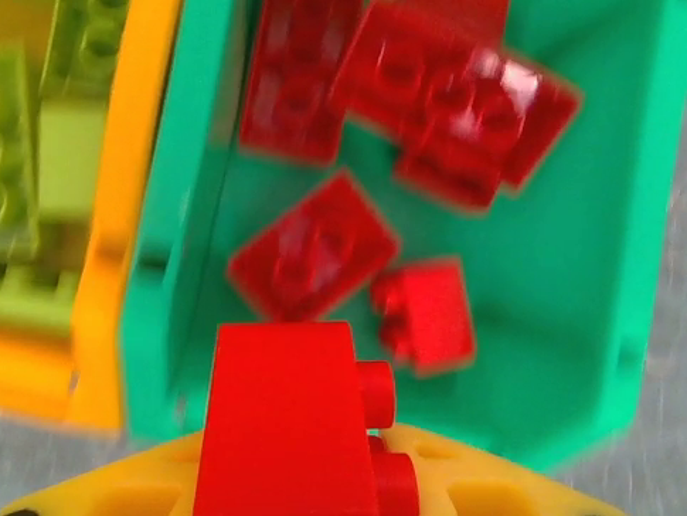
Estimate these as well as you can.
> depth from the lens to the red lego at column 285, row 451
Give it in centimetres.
About 6.3 centimetres.
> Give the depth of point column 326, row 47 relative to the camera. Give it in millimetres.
About 178 millimetres.
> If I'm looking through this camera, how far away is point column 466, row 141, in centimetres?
About 16.6 centimetres.
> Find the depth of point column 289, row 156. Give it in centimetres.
About 18.5 centimetres.
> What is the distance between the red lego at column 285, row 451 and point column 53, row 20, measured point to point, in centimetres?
About 16.2 centimetres.
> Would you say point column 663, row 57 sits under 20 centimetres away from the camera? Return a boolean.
True
